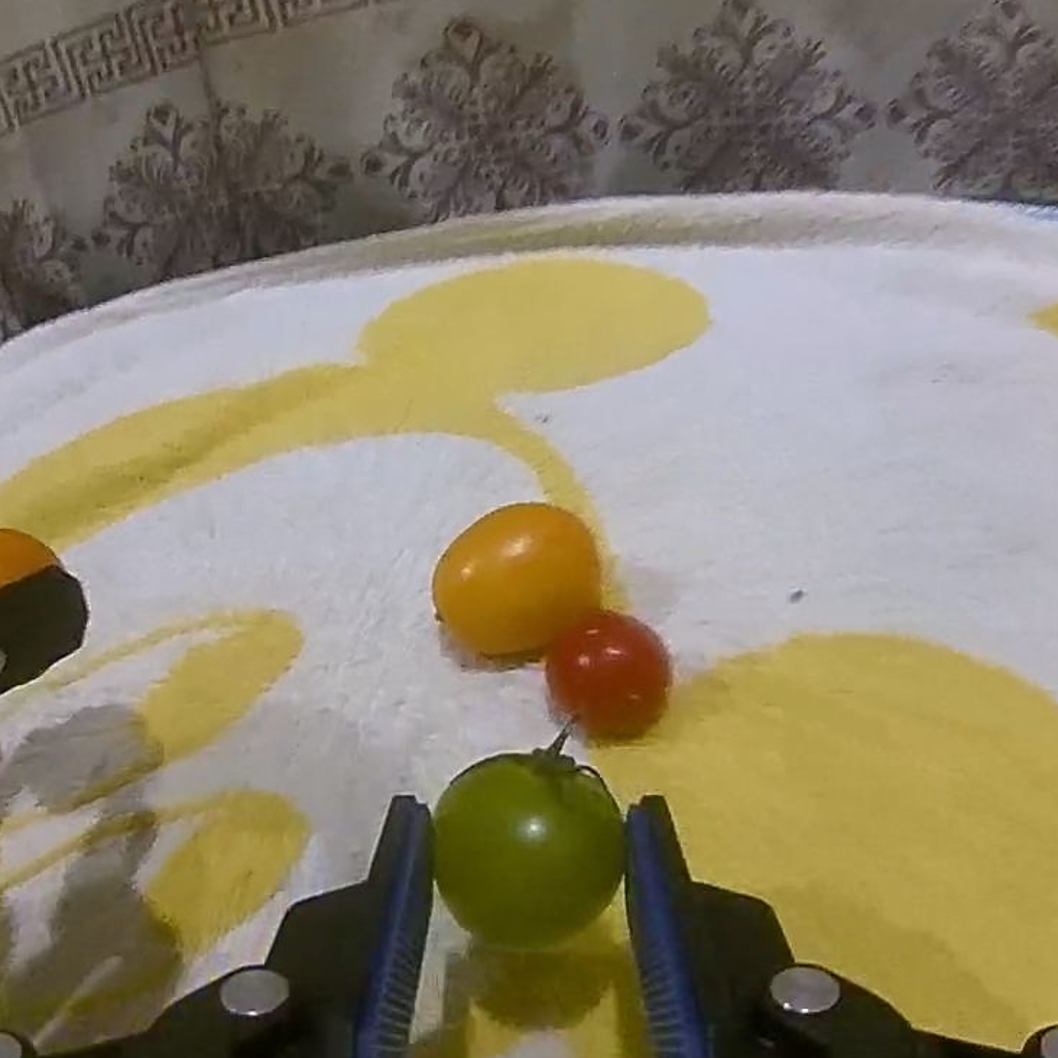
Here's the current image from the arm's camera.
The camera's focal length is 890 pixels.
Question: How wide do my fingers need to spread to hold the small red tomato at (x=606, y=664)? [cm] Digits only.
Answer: 2.9

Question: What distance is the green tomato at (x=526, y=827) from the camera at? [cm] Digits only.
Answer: 12.1

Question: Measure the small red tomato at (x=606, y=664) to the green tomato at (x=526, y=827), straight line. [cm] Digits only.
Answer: 7.7

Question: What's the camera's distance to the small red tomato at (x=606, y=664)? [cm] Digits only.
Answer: 19.3

